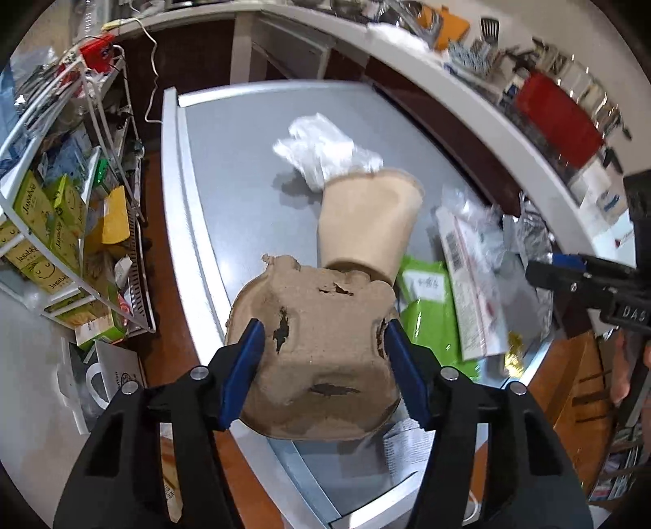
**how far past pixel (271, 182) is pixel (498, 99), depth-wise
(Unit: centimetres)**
8.3

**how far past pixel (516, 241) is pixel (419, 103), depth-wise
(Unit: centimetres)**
19.5

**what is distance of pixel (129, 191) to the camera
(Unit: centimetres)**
70.6

